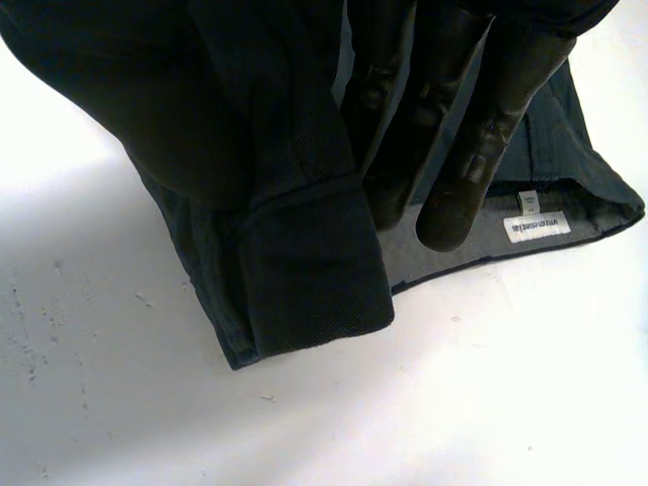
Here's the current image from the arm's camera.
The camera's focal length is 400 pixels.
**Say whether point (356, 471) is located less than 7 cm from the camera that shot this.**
No.

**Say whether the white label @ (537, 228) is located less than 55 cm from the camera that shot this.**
Yes.

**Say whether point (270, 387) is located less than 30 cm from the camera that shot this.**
Yes.

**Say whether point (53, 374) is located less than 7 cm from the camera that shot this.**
No.

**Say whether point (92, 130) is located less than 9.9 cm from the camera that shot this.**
No.

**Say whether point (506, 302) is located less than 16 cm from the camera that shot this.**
No.

